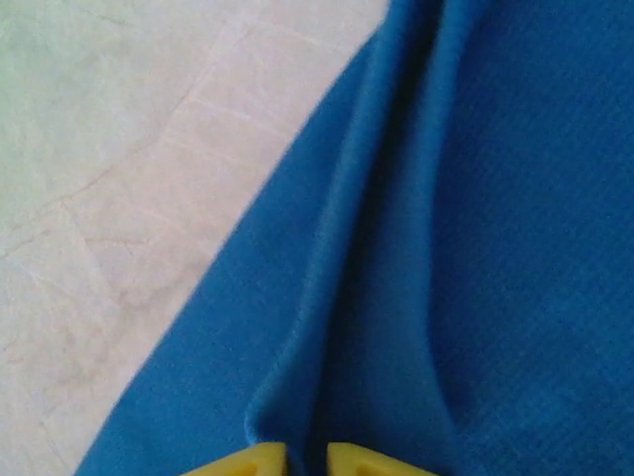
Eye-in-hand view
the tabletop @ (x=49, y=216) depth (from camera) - 7 inches
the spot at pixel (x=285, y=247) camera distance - 5 inches
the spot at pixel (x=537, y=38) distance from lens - 4 inches
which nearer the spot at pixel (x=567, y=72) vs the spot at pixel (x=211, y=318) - The spot at pixel (x=567, y=72)
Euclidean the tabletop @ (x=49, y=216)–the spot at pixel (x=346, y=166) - 4 inches
